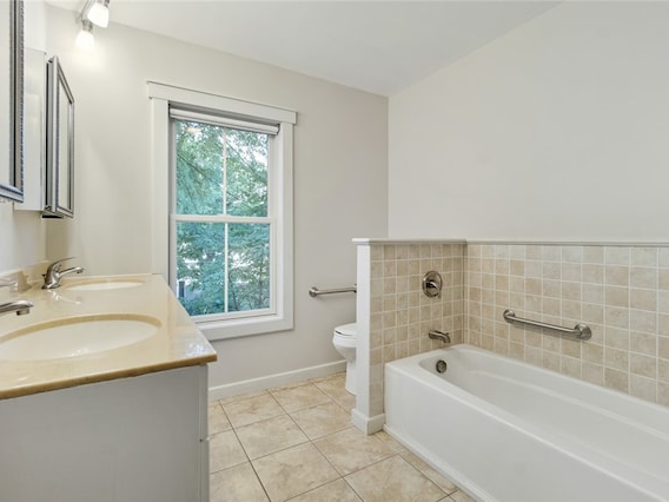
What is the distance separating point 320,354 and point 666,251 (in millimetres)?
2221

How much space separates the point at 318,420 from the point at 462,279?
1.32 metres

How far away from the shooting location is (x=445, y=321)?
2.25 m

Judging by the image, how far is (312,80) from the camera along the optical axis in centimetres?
275

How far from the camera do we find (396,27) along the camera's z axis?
216cm

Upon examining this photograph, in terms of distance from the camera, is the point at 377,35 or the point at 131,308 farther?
the point at 377,35

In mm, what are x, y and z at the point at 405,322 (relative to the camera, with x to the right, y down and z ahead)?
(435, 433, 2042)

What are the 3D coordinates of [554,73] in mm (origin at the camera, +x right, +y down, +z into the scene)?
(1269, -1022, 1912)

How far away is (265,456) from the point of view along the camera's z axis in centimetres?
173

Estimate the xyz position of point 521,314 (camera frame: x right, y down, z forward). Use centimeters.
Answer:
(113, 38, 202)

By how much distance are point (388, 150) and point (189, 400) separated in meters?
2.81

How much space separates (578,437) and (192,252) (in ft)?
8.25

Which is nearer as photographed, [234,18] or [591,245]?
[591,245]

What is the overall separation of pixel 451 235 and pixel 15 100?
7.88 feet

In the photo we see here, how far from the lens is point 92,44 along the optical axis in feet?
6.33

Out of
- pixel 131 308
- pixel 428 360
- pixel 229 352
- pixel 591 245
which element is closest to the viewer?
pixel 131 308

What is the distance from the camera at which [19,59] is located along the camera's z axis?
107 cm

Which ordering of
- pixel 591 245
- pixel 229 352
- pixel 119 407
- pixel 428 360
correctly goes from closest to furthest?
pixel 119 407, pixel 591 245, pixel 428 360, pixel 229 352

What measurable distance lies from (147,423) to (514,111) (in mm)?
2422

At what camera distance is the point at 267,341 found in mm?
2568

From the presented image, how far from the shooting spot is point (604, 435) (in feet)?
5.01

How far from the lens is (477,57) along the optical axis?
2.35m

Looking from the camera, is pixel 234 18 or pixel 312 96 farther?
pixel 312 96
